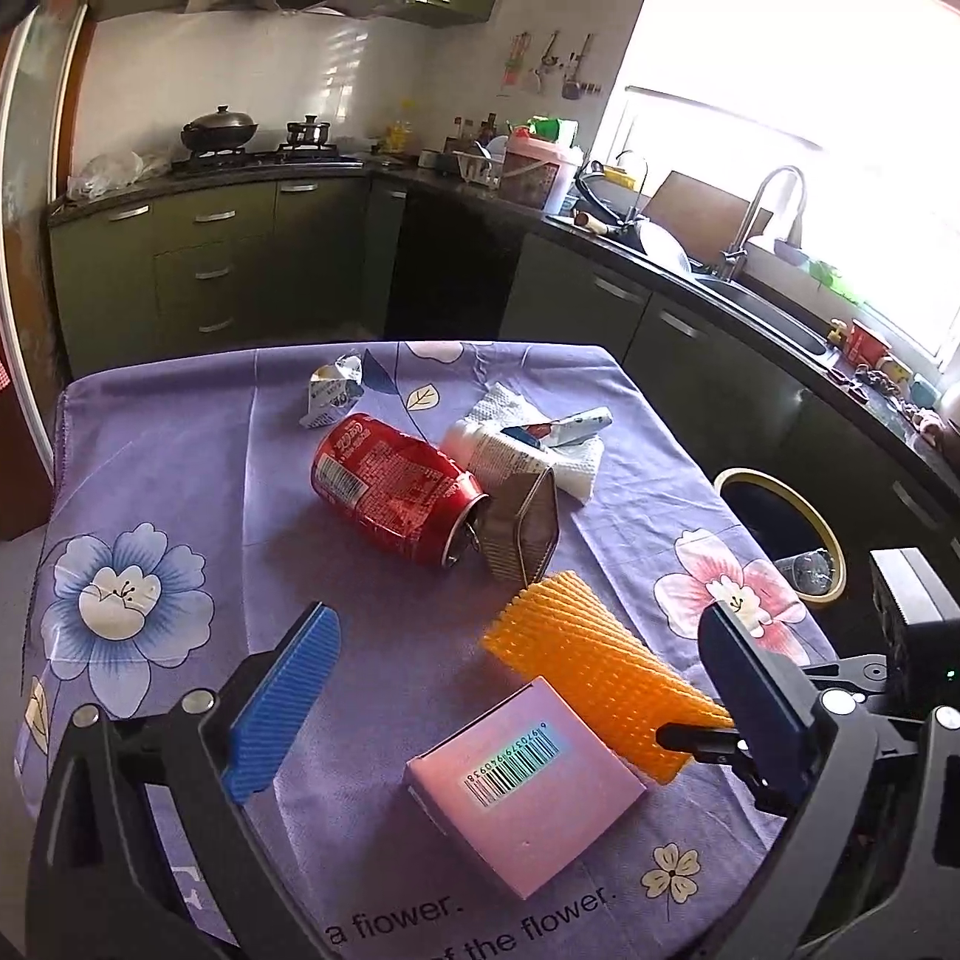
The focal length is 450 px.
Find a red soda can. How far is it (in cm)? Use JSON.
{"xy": [388, 481], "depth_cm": 27.7}
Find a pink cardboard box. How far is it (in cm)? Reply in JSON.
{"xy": [523, 788], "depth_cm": 15.6}
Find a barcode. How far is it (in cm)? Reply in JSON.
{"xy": [531, 751], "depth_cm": 17.0}
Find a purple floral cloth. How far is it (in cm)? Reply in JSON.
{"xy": [190, 537], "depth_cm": 24.8}
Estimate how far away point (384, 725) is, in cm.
20.8
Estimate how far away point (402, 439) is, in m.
0.289
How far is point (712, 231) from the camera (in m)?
1.143
